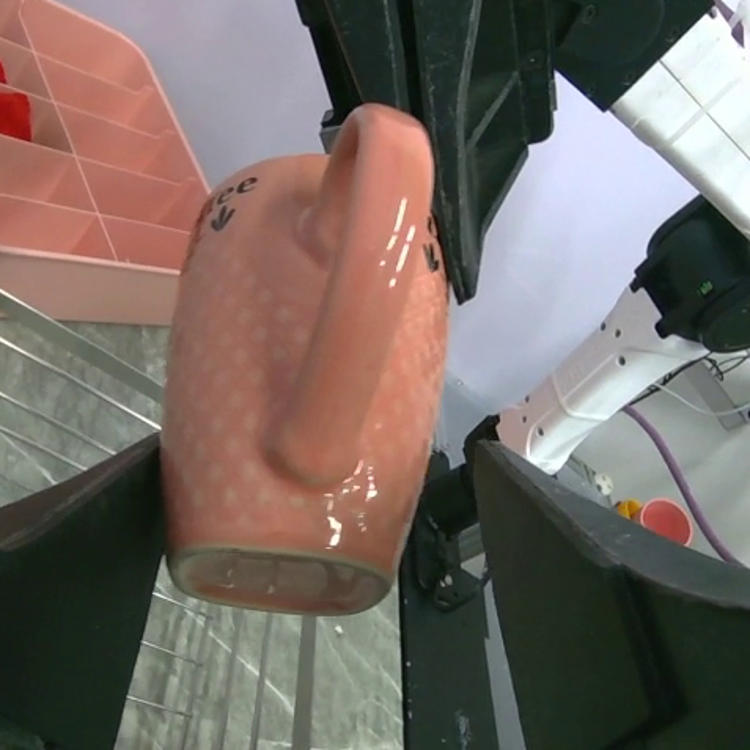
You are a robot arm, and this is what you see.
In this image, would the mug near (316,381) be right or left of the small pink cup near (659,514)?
left

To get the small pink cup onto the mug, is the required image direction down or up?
up

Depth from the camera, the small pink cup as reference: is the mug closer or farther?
closer

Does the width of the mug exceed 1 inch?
yes

